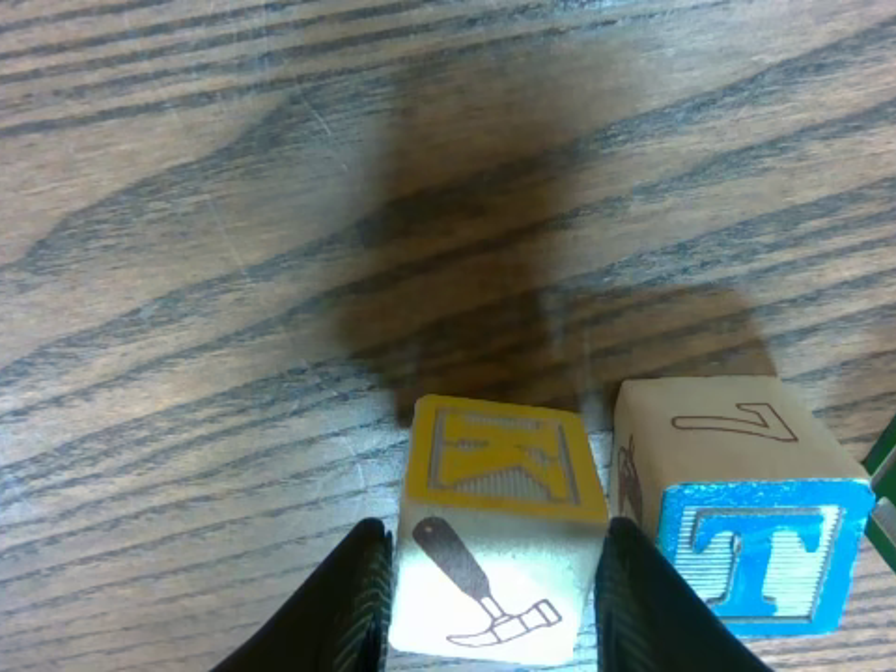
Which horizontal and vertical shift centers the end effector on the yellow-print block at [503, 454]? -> right 0.004 m / up 0.014 m
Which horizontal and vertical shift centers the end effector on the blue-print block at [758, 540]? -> right 0.039 m / up 0.009 m
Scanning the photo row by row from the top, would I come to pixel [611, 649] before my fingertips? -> no
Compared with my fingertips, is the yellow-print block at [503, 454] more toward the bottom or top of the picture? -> top
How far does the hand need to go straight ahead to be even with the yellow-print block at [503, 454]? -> 0.007 m
